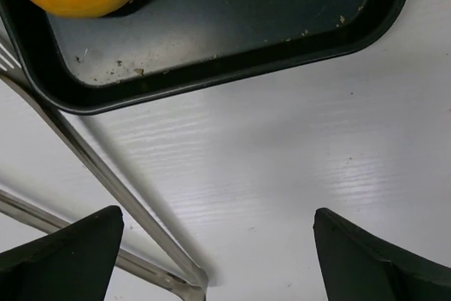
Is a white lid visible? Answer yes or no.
no

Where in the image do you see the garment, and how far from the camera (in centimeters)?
This photo doesn't show any garment.

